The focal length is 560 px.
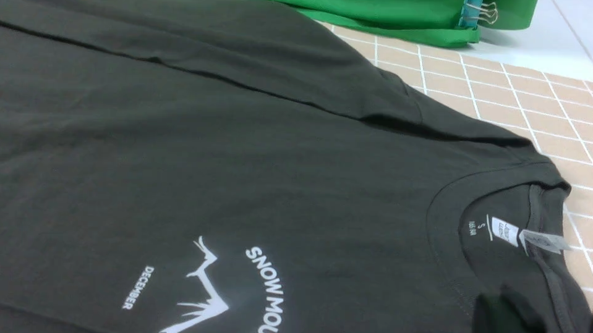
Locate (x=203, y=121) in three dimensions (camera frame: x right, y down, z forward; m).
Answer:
(-0.067, -0.033, 0.420)

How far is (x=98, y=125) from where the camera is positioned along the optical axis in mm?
392

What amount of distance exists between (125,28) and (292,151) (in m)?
0.203

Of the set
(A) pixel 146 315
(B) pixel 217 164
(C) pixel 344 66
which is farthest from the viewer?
(C) pixel 344 66

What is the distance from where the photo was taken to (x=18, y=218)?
0.318 m

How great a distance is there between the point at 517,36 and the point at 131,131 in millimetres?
530

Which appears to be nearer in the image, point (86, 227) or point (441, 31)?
point (86, 227)

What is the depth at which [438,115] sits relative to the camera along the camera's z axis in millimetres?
475

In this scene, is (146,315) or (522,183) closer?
(146,315)

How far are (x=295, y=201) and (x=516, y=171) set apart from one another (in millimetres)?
182

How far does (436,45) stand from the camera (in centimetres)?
62.5

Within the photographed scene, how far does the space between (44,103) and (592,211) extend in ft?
1.322

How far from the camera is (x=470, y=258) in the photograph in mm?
340

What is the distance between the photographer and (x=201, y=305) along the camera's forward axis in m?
0.287

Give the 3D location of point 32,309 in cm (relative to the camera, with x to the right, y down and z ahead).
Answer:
(-12.2, 6.7, 27.1)

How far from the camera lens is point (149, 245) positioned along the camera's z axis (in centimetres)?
31.5

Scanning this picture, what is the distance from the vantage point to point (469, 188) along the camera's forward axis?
1.308ft

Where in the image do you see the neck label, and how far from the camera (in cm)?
(505,231), 36.3 cm
